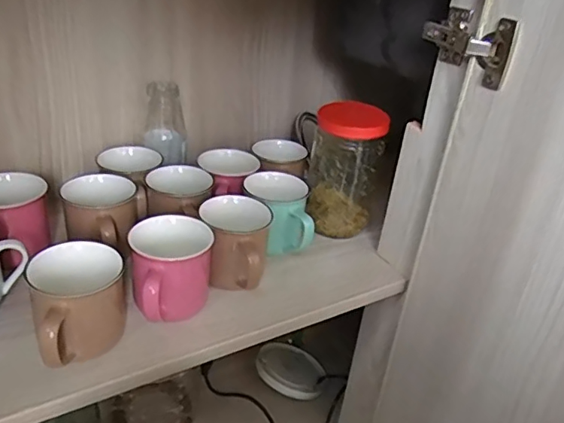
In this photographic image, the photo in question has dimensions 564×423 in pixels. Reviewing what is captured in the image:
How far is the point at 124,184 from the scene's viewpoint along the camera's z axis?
2.037ft

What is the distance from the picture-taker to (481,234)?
1.763ft

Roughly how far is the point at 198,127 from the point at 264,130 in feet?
0.430

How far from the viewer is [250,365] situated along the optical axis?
1004 millimetres

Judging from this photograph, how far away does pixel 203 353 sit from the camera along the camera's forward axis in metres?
0.542

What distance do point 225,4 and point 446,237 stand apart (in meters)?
0.443

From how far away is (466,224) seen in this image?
548 millimetres

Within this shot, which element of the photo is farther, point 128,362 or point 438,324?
point 438,324

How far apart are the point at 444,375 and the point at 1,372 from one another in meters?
0.480

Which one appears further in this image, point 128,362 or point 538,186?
point 128,362

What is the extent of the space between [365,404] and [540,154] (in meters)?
0.505

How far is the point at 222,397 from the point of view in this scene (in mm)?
930

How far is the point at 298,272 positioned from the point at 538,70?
360 millimetres

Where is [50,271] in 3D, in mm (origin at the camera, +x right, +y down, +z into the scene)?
(-209, 54, 466)

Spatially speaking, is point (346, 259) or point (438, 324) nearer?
point (438, 324)

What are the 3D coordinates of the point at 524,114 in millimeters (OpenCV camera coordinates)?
(225, -90, 482)

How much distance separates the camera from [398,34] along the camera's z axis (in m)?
0.642

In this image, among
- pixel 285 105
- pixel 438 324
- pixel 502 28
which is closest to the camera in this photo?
pixel 502 28

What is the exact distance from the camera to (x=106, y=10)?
642 millimetres

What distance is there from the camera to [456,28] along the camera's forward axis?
52.9 centimetres

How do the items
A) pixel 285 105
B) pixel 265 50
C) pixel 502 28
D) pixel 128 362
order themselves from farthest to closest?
1. pixel 285 105
2. pixel 265 50
3. pixel 128 362
4. pixel 502 28

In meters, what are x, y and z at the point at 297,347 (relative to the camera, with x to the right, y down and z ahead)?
(0.033, 0.289, 1.104)

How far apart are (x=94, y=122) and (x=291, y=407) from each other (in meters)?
0.610
